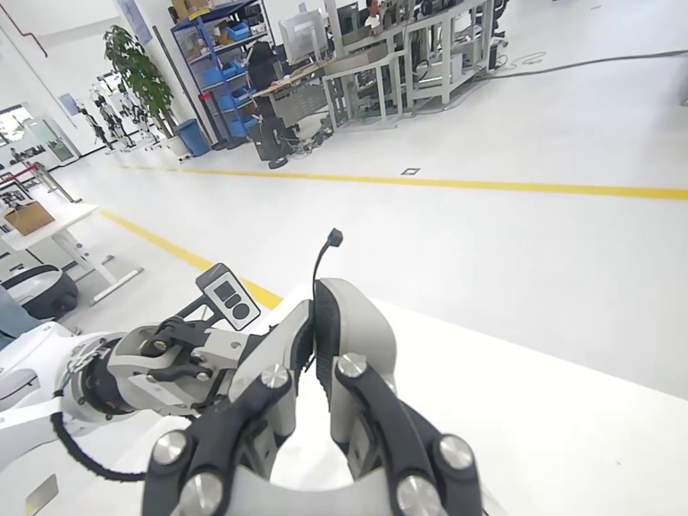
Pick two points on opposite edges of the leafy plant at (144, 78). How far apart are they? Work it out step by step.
Physical span ≈ 50.4 cm
Edge pixels: (131, 89), (157, 69)
Span in pixels = √((157 - 131)² + (89 - 69)²) = 33 px
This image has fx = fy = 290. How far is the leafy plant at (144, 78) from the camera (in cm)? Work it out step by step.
Distance = focal length · physical span / span in pixels = 290 · 50.4 / 33 = 442.9 cm
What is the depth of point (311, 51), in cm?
350.0
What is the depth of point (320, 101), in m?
3.715
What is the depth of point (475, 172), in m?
2.061
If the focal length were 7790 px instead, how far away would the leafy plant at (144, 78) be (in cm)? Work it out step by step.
Distance = focal length · physical span / span in pixels = 7790 · 50.4 / 33 = 11897.5 cm
